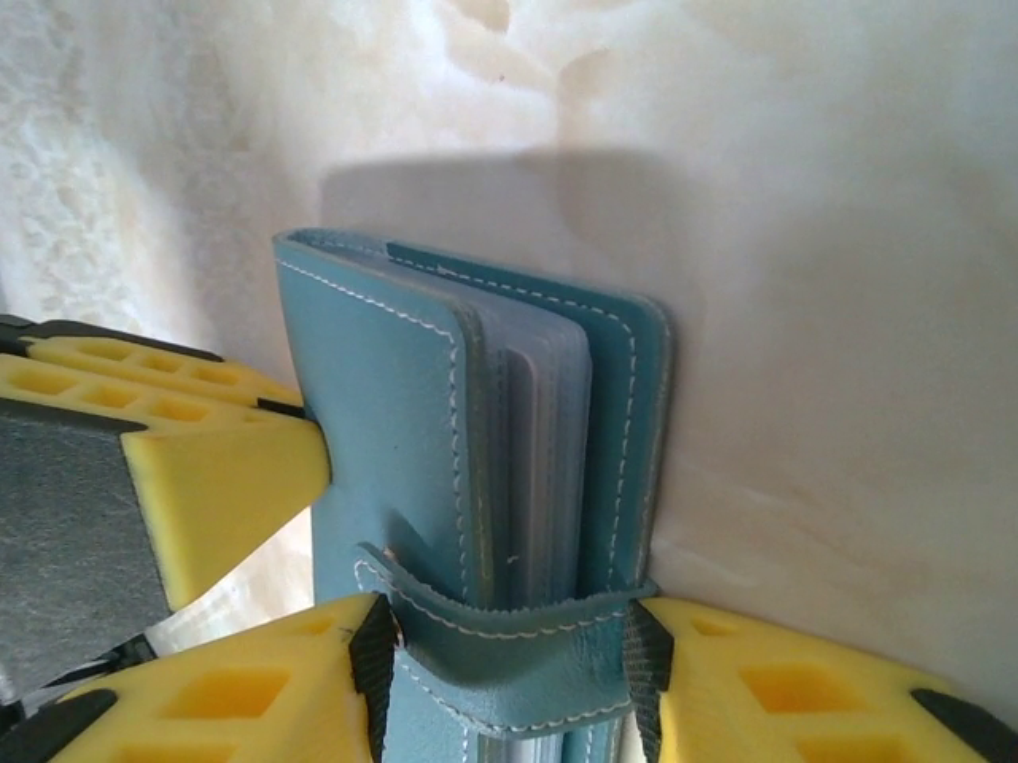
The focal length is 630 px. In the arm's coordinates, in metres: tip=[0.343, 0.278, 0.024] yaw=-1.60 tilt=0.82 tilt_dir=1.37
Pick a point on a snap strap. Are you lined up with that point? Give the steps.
Snap strap: at (520, 674)
Spot straight below the gripper: (513, 624)
Offset right in the image ≈ 0.007 m
Offset up in the image ≈ -0.001 m
Image right, in the arm's axes = (cos(yaw), sin(yaw)) = (cos(-1.60), sin(-1.60)) = (-0.029, -1.000)
Image up, in the arm's axes = (-sin(yaw), cos(yaw)) = (1.000, -0.029)
Move = offset right * image right + offset up * image up = 0.007 * (-0.029, -1.000) + (-0.001) * (1.000, -0.029) = (-0.001, -0.007) m
Target = tip + move = (0.343, 0.278) + (-0.001, -0.007) = (0.342, 0.271) m
Length of the move = sqrt((-0.001)^2 + (-0.007)^2) = 0.007 m
Lined up (within 0.02 m)? 0.007 < 0.02, so yes
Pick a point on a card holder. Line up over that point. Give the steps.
Card holder: at (393, 372)
Spot straight below the gripper: (513, 624)
Offset right in the image ≈ -0.017 m
Offset up in the image ≈ 0.038 m
Image right, in the arm's axes = (cos(yaw), sin(yaw)) = (cos(-1.60), sin(-1.60)) = (-0.029, -1.000)
Image up, in the arm's axes = (-sin(yaw), cos(yaw)) = (1.000, -0.029)
Move = offset right * image right + offset up * image up = -0.017 * (-0.029, -1.000) + 0.038 * (1.000, -0.029) = (0.038, 0.016) m
Target = tip + move = (0.343, 0.278) + (0.038, 0.016) = (0.381, 0.294) m
Length of the move = sqrt(0.038^2 + 0.016^2) = 0.041 m
Lined up already (within 0.02 m)? 0.041 >= 0.02, so no
